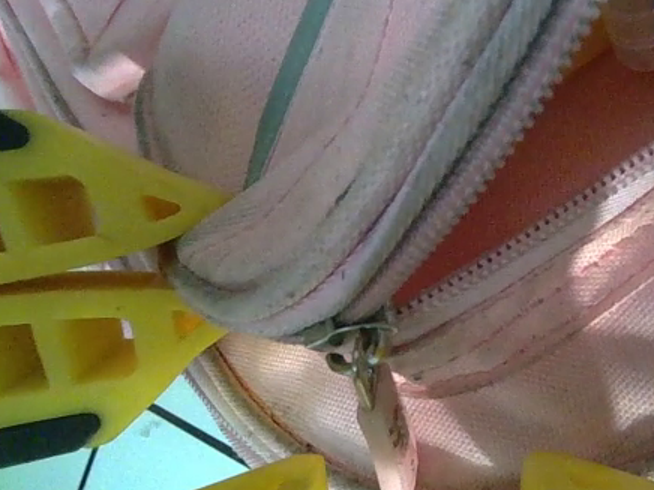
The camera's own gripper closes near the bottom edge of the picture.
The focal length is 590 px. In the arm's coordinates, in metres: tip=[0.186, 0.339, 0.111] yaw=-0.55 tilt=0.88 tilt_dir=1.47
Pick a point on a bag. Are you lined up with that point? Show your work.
Bag: pixel (608, 264)
Going straight down, the gripper lands at: (461, 480)
Offset right in the picture ≈ 0.030 m
Offset up in the picture ≈ 0.034 m
Picture right, in the arm's axes = (cos(yaw), sin(yaw)) = (cos(-0.55), sin(-0.55)) = (0.853, -0.523)
Picture up, in the arm's axes = (-sin(yaw), cos(yaw)) = (0.523, 0.853)
Move = offset right × picture right + offset up × picture up = 0.030 × (0.853, -0.523) + 0.034 × (0.523, 0.853) = (0.043, 0.013) m
Target = tip + move = (0.186, 0.339) + (0.043, 0.013) = (0.229, 0.352) m
Distance to move = √(0.043² + 0.013²) = 0.045 m
Lined up (within 0.02 m)? 0.045 ≥ 0.02, so no
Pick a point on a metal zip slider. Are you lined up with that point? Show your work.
Metal zip slider: pixel (381, 417)
Going straight down, the gripper lands at: (461, 480)
Offset right in the picture ≈ -0.004 m
Offset up in the picture ≈ 0.010 m
Picture right, in the arm's axes = (cos(yaw), sin(yaw)) = (cos(-0.55), sin(-0.55)) = (0.853, -0.523)
Picture up, in the arm's axes = (-sin(yaw), cos(yaw)) = (0.523, 0.853)
Move = offset right × picture right + offset up × picture up = -0.004 × (0.853, -0.523) + 0.010 × (0.523, 0.853) = (0.002, 0.011) m
Target = tip + move = (0.186, 0.339) + (0.002, 0.011) = (0.188, 0.350) m
Distance to move = √(0.002² + 0.011²) = 0.011 m
Lined up (within 0.02 m)? 0.011 < 0.02, so yes
